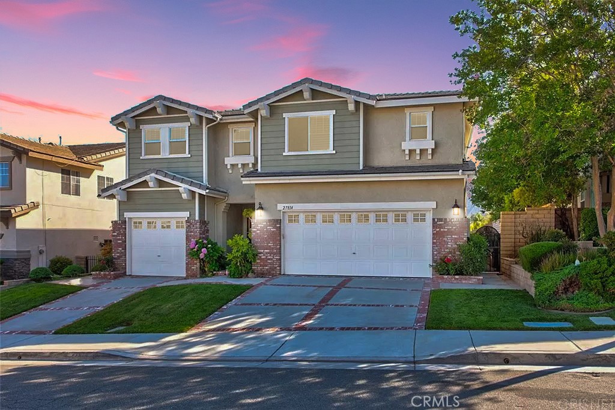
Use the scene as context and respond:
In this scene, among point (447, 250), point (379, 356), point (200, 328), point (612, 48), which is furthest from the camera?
point (447, 250)

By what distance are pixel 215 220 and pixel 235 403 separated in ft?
45.4

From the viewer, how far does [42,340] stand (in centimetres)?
1162

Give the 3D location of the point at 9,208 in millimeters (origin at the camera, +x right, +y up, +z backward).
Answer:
(-13436, -135, -22766)

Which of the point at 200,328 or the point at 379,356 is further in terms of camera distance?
the point at 200,328

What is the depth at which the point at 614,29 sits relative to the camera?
46.0ft

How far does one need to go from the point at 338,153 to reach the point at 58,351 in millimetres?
10761

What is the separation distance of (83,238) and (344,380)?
22647 millimetres

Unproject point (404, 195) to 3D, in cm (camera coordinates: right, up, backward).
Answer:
(325, 30, -1695)

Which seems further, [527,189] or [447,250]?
[527,189]

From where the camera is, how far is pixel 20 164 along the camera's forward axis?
23.6 meters

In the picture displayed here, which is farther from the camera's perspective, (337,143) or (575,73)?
(337,143)

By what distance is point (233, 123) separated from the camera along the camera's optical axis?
19875 mm

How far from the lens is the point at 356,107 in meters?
17.6

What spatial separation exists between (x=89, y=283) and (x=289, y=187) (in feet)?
26.9

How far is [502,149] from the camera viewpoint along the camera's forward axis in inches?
571

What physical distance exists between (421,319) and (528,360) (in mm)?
3289

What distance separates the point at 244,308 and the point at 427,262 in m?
6.84

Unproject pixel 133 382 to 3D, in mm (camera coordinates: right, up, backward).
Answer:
(-2728, -2779, -7926)

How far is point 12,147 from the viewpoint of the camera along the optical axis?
23.0 m

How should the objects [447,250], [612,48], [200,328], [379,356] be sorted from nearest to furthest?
[379,356], [200,328], [612,48], [447,250]

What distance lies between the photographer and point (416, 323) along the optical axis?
10969 mm

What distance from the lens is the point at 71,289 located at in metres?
17.2
